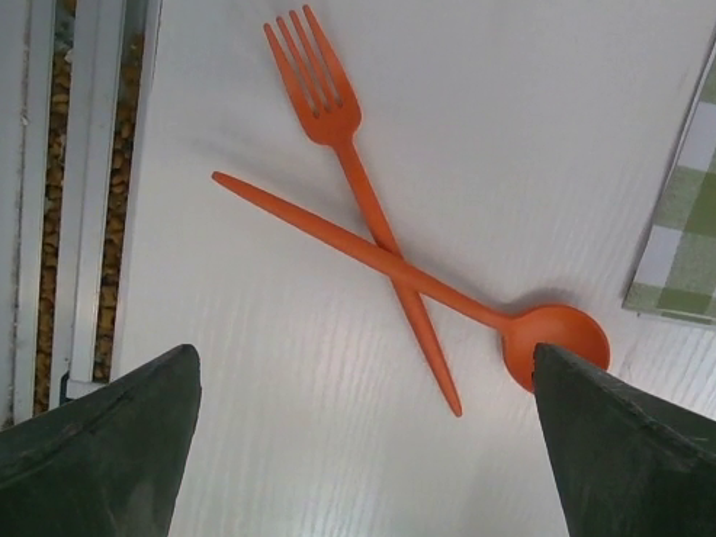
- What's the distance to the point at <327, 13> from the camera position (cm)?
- 20.9 cm
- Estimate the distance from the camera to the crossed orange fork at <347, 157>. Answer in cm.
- 21.8 cm
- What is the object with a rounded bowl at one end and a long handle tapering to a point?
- It is an orange spoon.
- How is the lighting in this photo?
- Soft and fairly dim
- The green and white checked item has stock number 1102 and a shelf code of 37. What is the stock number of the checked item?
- 1102
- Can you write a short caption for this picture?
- An orange spoon lies across an orange fork on a pale surface, with two dark gripper fingers below.
